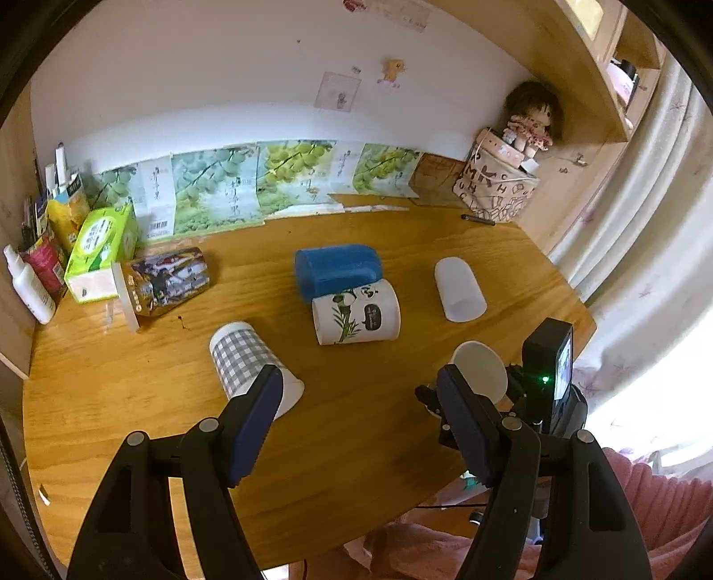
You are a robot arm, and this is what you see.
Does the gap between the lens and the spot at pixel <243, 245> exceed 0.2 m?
yes
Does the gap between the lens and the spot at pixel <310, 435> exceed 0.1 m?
yes
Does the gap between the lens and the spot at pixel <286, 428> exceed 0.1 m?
yes
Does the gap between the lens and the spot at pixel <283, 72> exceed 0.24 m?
yes
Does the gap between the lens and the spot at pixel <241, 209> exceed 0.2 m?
yes
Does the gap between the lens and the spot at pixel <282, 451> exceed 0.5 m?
no
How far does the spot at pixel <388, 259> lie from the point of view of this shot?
0.439 m
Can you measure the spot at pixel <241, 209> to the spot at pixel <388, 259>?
0.266 m
